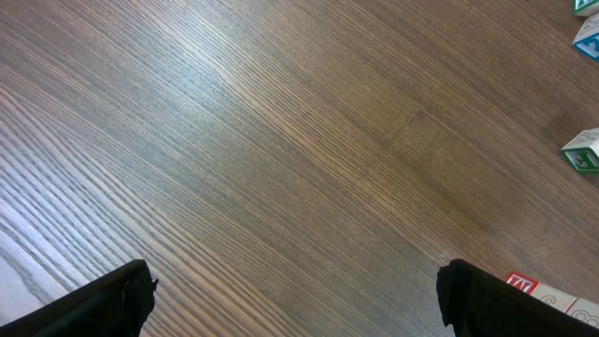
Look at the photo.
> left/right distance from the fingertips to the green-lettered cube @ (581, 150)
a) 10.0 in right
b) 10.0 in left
a
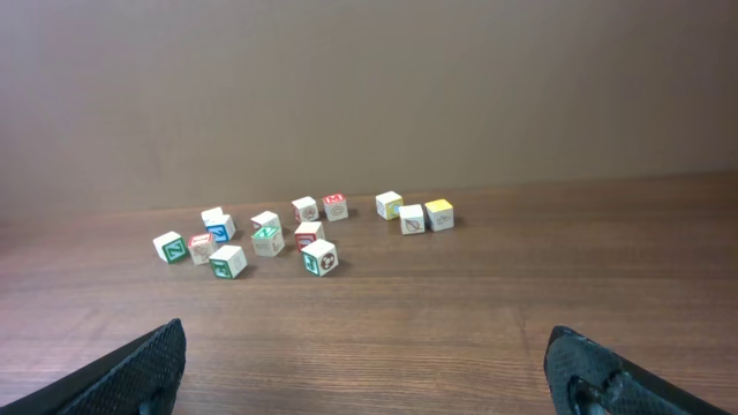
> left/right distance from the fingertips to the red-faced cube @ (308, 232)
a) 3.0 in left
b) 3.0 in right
a
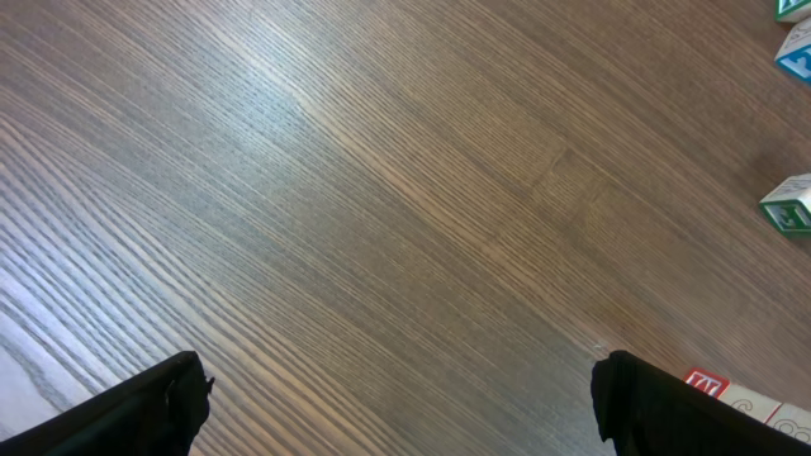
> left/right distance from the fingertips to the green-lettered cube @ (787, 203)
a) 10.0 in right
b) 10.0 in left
a
